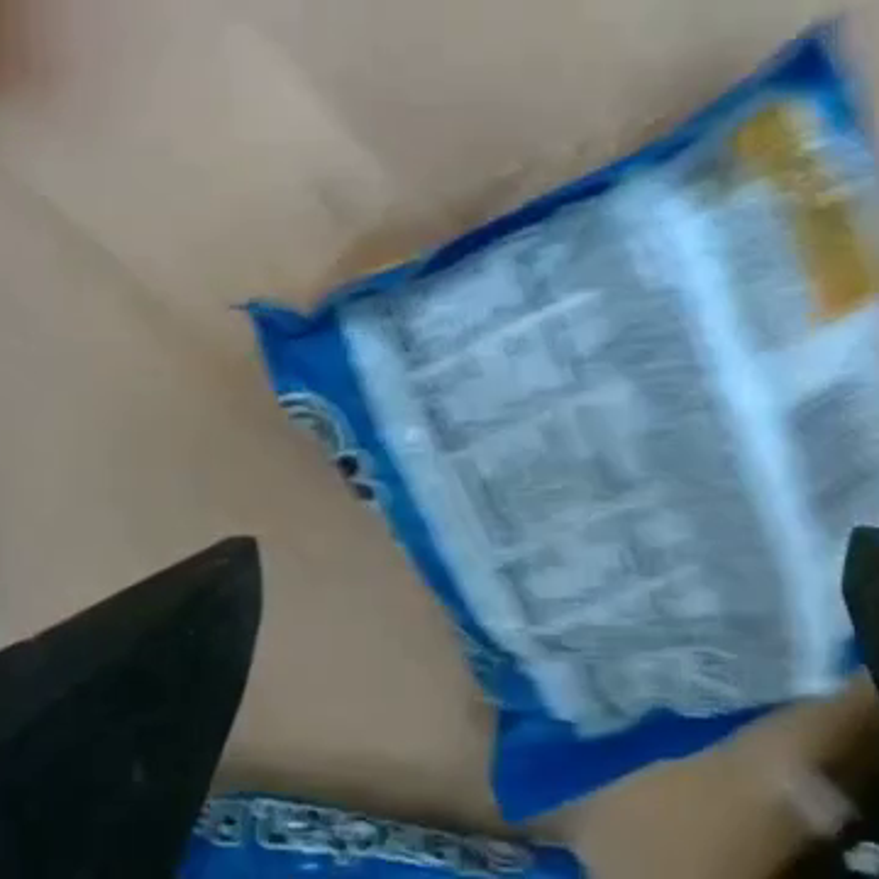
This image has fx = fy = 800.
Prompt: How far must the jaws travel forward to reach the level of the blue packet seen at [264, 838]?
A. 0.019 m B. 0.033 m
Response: A

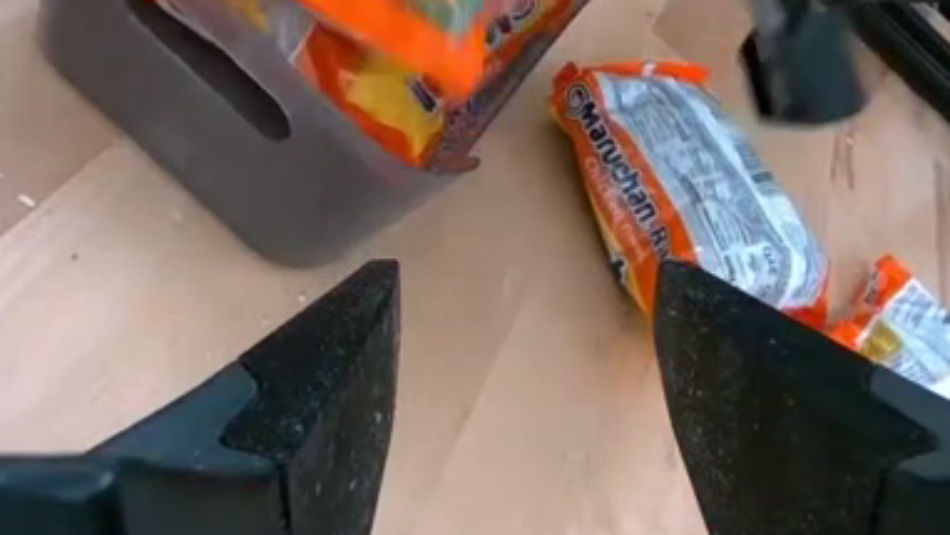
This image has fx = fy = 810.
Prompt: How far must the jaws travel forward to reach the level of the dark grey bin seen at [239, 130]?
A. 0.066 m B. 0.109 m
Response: B

